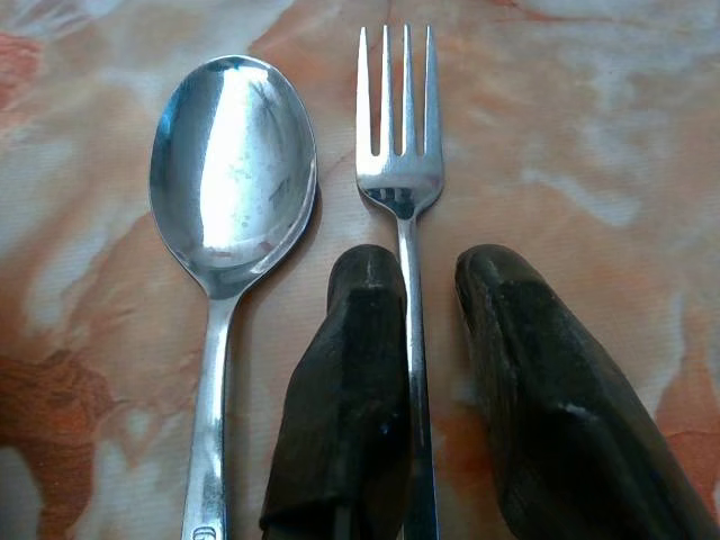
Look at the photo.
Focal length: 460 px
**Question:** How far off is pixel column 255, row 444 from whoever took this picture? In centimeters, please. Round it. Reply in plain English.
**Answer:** About 9 centimeters from the camera.

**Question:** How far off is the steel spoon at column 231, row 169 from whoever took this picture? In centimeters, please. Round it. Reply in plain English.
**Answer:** About 11 centimeters from the camera.

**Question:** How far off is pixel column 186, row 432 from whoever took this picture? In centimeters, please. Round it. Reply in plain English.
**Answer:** About 9 centimeters from the camera.

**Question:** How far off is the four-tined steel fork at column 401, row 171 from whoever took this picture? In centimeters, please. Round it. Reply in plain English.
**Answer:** About 12 centimeters from the camera.

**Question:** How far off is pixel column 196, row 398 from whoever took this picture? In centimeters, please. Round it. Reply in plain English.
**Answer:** About 10 centimeters from the camera.

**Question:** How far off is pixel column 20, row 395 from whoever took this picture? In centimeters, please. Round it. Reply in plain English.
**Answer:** About 10 centimeters from the camera.

